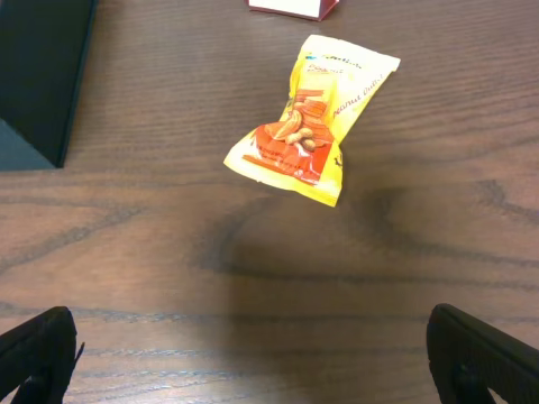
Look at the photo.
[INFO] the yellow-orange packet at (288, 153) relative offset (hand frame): Right: 0.02 m, up: 0.01 m, forward: 0.12 m
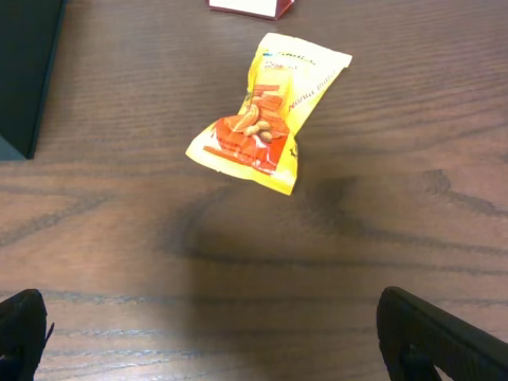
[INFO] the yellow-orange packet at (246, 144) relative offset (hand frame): Right: 0.02 m, up: 0.01 m, forward: 0.12 m
